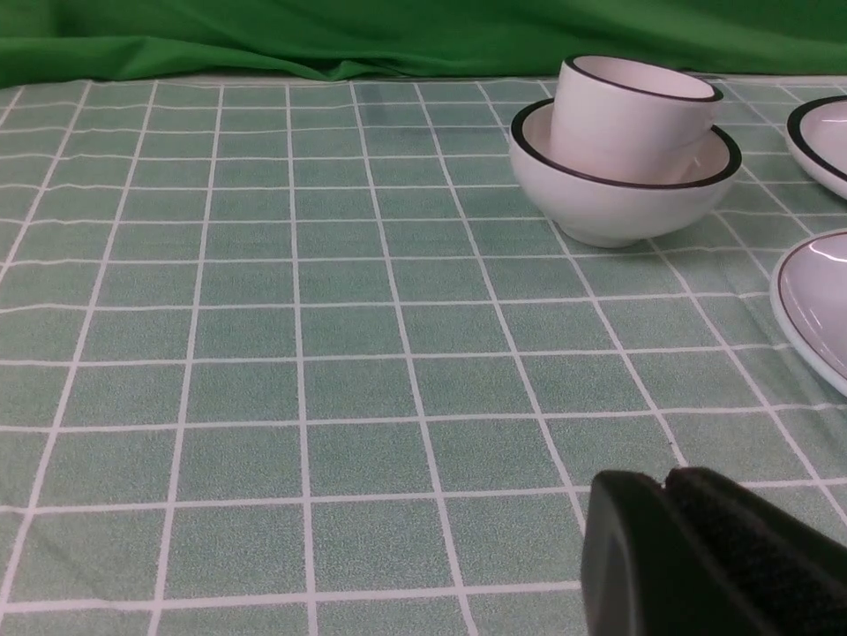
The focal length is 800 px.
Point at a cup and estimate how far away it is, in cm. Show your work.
Location: (633, 107)
Edges: (555, 104), (704, 139)
Size in the image = √((704 - 555)² + (139 - 104)²) = 153 px
Actual size ≈ 7.2 cm
Depth = focal length · actual size / size in the image = 800 · 7.2 / 153 = 37.6 cm
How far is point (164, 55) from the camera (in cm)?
58.7
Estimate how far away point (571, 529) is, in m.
0.277
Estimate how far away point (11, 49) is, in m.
0.560
